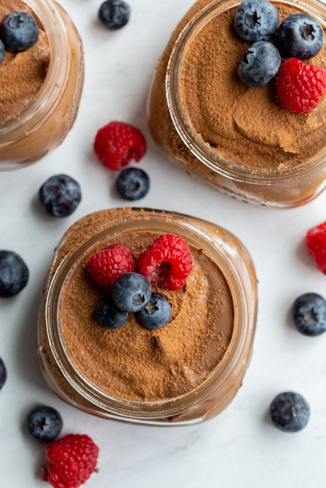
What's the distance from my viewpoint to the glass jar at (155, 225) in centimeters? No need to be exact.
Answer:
29 centimetres from the camera.
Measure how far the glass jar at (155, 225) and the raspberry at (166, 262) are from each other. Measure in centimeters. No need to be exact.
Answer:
Best guess: 2 centimetres.
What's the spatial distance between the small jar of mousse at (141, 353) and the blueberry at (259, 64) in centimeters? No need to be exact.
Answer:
Looks like 11 centimetres.
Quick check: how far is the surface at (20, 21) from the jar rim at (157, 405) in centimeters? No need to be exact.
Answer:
roughly 14 centimetres
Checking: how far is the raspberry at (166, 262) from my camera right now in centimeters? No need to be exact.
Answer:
Maybe 27 centimetres.
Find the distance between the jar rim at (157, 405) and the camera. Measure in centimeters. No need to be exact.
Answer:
Approximately 28 centimetres.
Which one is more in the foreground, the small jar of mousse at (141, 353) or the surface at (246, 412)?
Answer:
The small jar of mousse at (141, 353) is in front.
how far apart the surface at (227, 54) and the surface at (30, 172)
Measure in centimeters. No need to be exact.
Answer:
About 10 centimetres.
